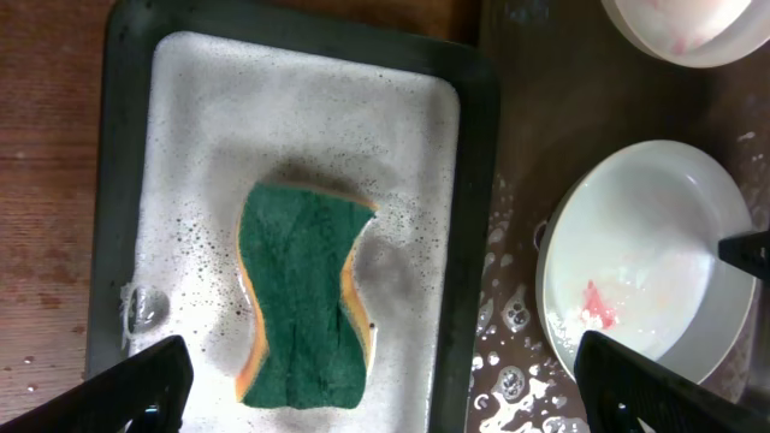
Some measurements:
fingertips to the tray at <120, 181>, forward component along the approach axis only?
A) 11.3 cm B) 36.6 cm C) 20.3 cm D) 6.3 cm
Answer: A
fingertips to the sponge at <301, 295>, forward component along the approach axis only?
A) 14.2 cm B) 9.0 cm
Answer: B
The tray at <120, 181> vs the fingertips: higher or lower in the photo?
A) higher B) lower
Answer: A
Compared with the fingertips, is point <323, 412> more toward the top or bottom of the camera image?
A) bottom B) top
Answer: A
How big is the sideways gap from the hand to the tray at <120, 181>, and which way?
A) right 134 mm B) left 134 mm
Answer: B
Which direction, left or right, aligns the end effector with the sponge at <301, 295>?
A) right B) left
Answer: B
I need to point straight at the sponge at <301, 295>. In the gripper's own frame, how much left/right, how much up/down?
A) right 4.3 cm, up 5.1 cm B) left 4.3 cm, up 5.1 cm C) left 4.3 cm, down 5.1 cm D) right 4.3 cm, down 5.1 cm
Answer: C
